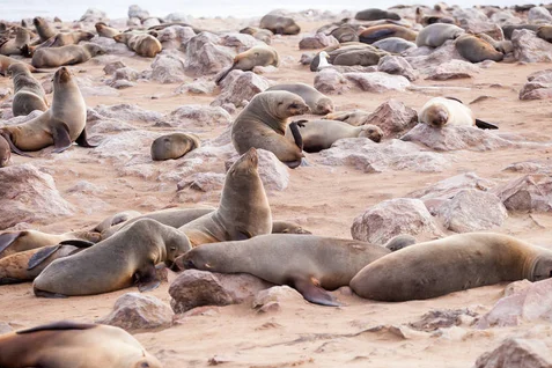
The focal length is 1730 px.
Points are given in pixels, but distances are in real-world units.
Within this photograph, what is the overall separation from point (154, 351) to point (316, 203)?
21.4 feet

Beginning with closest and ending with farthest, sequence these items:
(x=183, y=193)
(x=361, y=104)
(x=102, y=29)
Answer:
(x=183, y=193), (x=361, y=104), (x=102, y=29)

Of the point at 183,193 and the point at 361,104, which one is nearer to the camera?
the point at 183,193

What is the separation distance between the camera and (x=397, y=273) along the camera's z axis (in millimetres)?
9289

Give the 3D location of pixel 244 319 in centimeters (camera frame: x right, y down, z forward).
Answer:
(-16, 68, 870)

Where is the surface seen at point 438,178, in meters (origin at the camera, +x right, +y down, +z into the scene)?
(1.37, -0.04, 14.58)

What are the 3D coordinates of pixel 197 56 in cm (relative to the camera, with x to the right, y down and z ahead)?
(-124, -201, 2720)

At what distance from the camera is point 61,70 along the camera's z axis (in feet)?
64.4

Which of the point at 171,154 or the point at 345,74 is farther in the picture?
the point at 345,74

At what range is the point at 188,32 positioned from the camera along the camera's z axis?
34003 mm

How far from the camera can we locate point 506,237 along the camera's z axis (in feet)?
32.0

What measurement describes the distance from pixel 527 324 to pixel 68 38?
1092 inches

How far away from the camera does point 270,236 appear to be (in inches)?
410

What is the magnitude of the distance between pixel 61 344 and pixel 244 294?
8.56ft

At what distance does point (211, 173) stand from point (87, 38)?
2066 cm

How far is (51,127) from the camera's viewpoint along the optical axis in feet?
62.3

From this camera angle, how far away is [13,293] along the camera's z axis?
431 inches

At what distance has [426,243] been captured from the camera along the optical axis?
32.1ft

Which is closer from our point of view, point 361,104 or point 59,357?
point 59,357

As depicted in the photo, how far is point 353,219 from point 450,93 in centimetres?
971

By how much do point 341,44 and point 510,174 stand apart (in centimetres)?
1662

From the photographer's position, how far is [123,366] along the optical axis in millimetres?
6696

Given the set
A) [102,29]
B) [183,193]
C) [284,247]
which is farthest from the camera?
[102,29]
